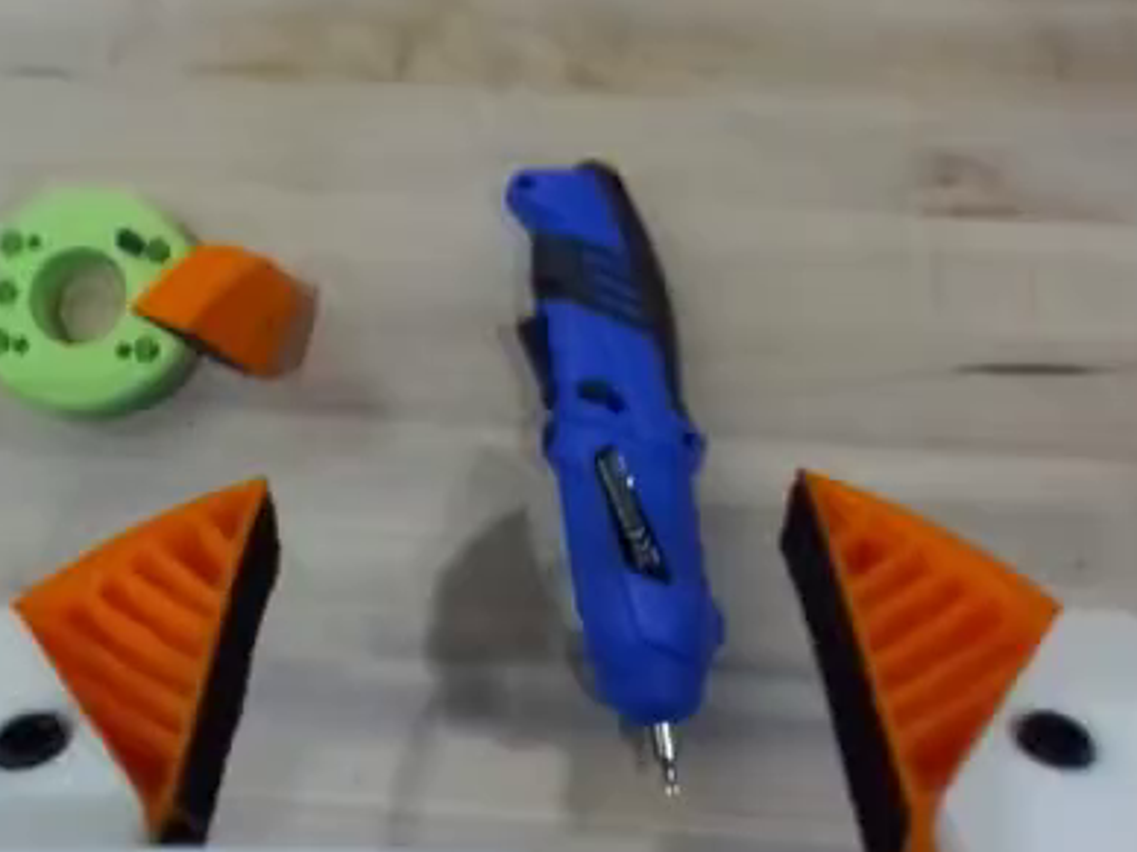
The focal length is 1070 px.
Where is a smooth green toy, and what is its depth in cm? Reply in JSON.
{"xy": [106, 376], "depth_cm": 39.8}
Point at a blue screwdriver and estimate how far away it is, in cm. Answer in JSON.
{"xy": [622, 440], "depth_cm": 36.3}
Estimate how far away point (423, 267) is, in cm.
41.8
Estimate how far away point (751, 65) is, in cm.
42.1
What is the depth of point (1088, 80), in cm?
41.2
